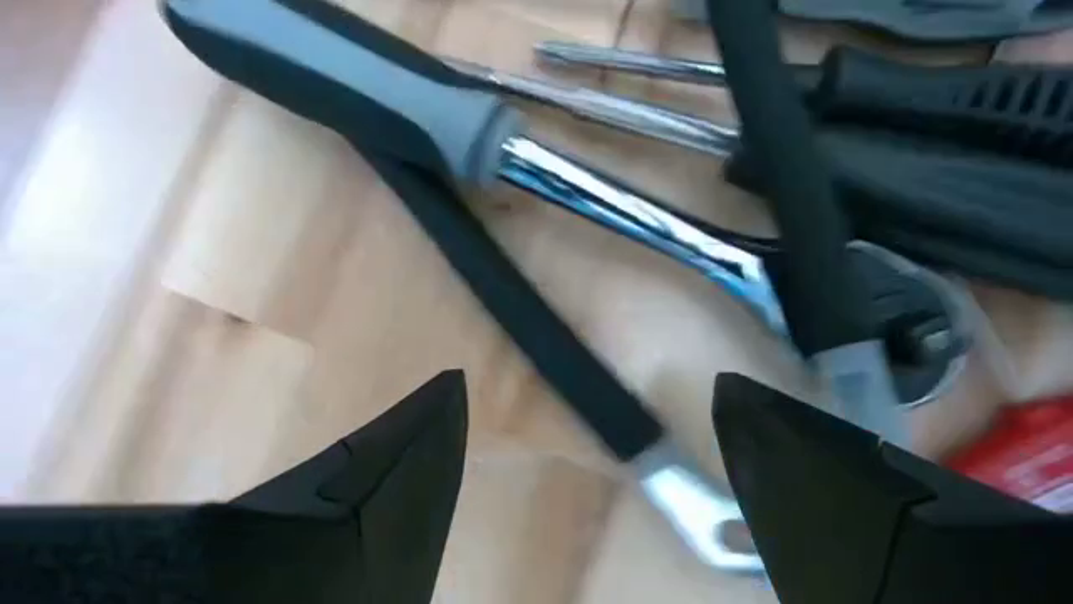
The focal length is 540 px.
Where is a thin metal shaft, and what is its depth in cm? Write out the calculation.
Location: (572, 185)
Endpoints: (504, 148), (776, 299)
Size in pixels = sqrt((776 - 504)**2 + (299 - 148)**2) = 311 px
True size ~ 7.2 cm
Depth = focal length * true size / size in pixels = 540 * 7.2 / 311 = 12.5 cm
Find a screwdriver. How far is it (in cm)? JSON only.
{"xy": [996, 106], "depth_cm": 12.4}
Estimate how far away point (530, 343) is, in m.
0.13
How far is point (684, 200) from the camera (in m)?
0.14
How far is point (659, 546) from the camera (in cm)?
13.4
